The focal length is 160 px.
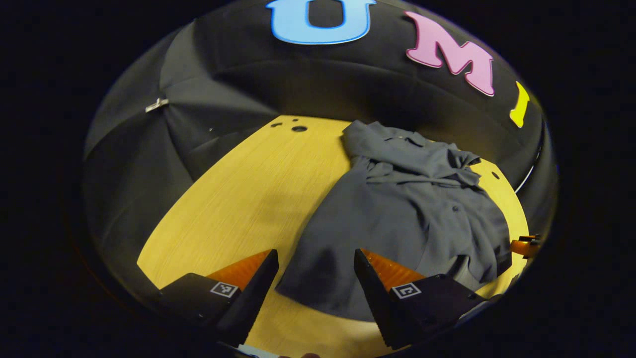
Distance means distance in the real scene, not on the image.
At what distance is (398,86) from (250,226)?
1.819ft

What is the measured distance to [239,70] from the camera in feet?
1.305

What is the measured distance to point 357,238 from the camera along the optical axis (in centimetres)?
19.4

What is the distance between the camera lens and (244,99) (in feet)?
1.736

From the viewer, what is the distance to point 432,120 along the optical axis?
1.362 feet

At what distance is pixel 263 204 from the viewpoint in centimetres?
25.5

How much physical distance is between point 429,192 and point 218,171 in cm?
47.0

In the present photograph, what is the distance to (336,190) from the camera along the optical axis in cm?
25.6

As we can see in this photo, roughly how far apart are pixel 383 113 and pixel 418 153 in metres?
0.216

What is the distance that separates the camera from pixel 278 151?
1.282ft

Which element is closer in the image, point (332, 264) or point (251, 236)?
point (332, 264)

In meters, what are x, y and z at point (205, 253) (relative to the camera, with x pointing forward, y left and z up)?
(0.169, 0.166, -0.120)

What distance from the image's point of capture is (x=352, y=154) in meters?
0.349

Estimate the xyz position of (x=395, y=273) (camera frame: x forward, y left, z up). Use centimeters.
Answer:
(8.6, -5.6, -7.4)

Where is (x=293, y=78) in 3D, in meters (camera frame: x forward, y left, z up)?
(0.424, 0.082, 0.396)

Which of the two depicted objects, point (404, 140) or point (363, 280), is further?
point (404, 140)

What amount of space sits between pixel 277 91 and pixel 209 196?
48.0cm

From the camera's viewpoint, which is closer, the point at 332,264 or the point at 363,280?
the point at 363,280

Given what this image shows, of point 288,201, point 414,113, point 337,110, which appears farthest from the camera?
point 337,110

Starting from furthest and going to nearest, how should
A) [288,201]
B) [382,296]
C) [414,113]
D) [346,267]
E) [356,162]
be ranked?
1. [414,113]
2. [356,162]
3. [288,201]
4. [346,267]
5. [382,296]

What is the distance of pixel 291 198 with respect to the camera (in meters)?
0.268

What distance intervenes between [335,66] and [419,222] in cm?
49.7

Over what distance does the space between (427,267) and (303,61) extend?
0.622 metres
